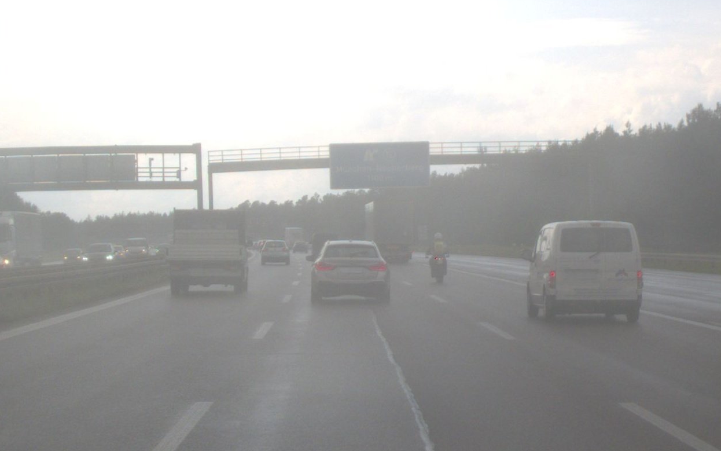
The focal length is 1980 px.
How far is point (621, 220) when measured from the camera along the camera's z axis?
33852 millimetres

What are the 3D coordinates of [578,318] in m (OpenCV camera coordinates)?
(3.76, 1.59, 34.09)

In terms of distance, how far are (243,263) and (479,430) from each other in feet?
120

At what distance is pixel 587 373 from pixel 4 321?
10.1 meters

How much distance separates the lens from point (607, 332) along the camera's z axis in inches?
1333

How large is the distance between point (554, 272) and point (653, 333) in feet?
6.45

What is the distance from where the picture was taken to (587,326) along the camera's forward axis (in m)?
33.9

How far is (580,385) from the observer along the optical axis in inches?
1334

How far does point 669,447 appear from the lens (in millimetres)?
14554

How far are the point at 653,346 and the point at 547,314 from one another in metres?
1.90

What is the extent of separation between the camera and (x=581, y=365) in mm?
33943

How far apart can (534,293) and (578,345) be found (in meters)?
1.16

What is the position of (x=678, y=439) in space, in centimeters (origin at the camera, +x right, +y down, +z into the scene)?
(246, 164, 1532)

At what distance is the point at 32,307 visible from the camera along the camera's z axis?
126 ft

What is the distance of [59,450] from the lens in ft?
46.8

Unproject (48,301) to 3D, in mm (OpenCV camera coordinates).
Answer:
(-6385, 1549, 40522)

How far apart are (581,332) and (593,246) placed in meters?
1.47

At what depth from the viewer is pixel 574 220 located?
3391 centimetres
